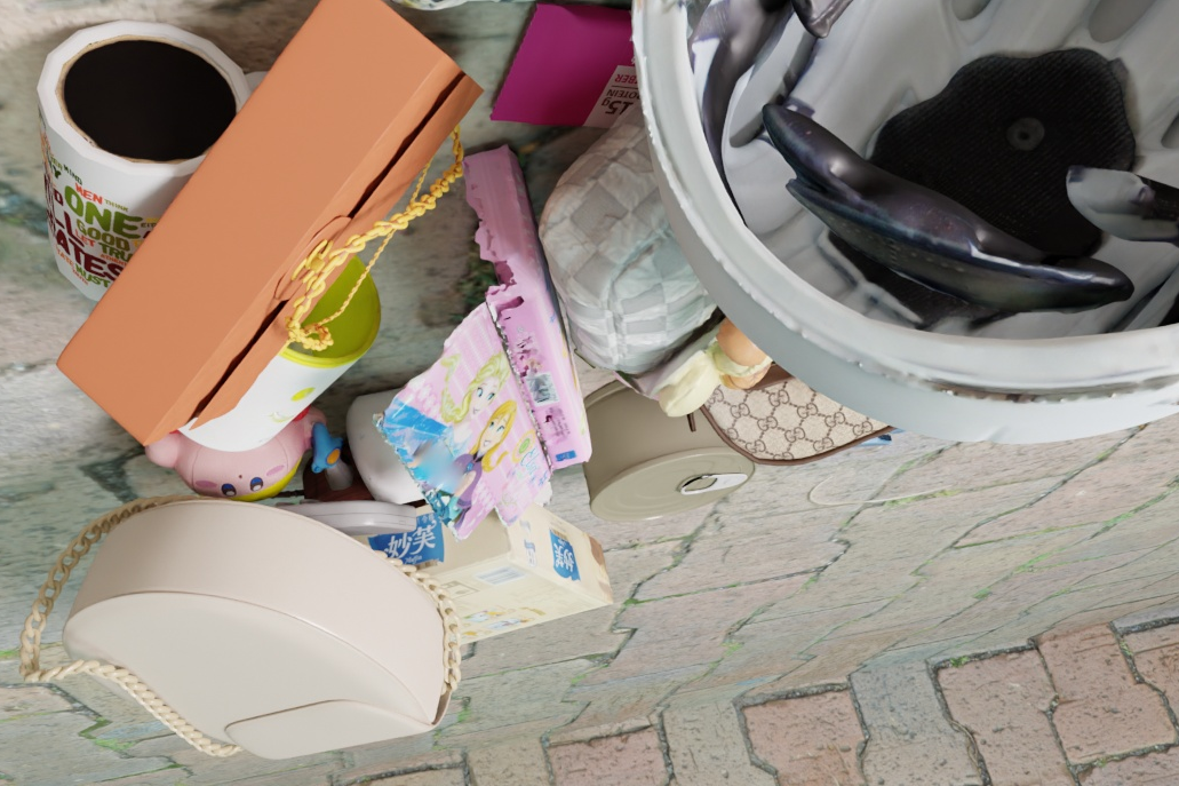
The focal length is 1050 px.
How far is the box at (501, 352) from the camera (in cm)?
56.6
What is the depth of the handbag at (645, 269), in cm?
49.5
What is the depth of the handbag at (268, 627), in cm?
63.2
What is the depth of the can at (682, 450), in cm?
80.1
